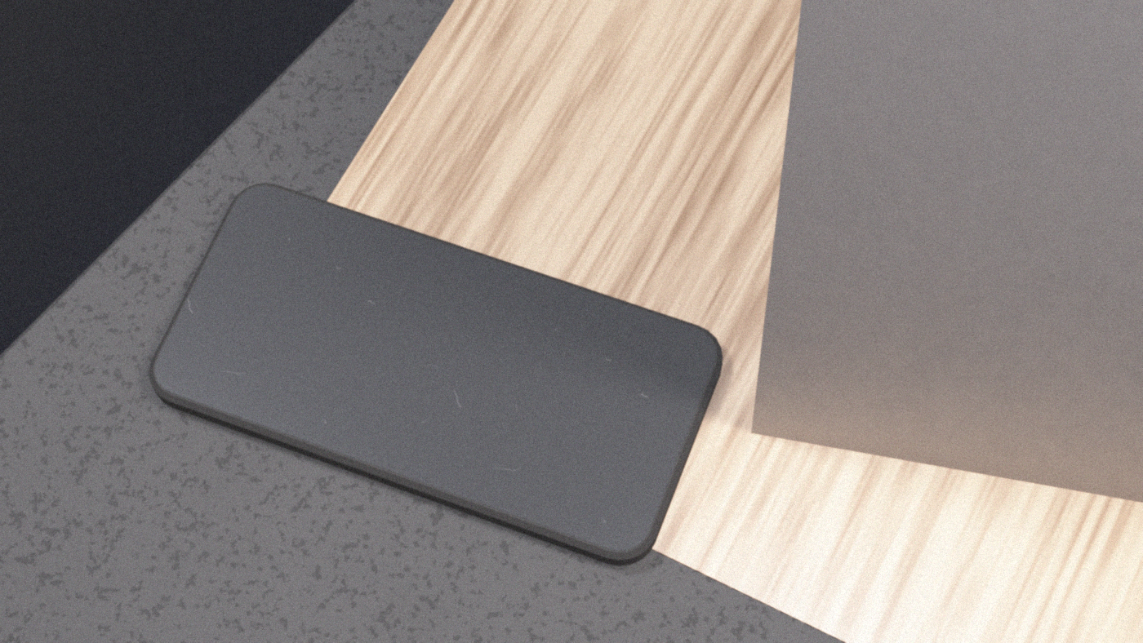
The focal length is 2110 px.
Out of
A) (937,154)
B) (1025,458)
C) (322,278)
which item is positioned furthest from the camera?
(322,278)

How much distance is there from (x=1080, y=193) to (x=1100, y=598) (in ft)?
0.544

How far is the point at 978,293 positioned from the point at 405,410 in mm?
171

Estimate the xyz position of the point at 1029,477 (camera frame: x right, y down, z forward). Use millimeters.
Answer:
(122, 42, 561)

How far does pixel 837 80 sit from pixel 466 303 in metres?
0.202

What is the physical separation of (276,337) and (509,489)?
0.079 metres

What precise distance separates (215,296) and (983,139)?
253 millimetres

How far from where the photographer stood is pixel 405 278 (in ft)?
1.923

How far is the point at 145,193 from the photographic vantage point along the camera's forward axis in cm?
135.5

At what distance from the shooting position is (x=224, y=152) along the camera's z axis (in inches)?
24.23

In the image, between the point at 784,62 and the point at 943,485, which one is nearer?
the point at 943,485

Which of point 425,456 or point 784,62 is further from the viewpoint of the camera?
point 784,62

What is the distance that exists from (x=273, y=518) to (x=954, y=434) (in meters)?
0.182

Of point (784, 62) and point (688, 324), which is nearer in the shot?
point (688, 324)

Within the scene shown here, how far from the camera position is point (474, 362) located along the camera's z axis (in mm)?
575

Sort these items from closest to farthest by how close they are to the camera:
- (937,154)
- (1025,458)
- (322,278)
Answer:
(937,154), (1025,458), (322,278)

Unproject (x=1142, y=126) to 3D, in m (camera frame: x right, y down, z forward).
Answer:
(0.107, -0.036, 0.394)

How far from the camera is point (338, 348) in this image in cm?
57.8

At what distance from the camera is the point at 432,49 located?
626 millimetres

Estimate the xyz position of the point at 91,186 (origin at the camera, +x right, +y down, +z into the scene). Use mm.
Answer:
(-295, -83, 1295)

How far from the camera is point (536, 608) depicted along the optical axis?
1.821 ft

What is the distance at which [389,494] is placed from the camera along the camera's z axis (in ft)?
1.869

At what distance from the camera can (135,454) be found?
57.7 cm
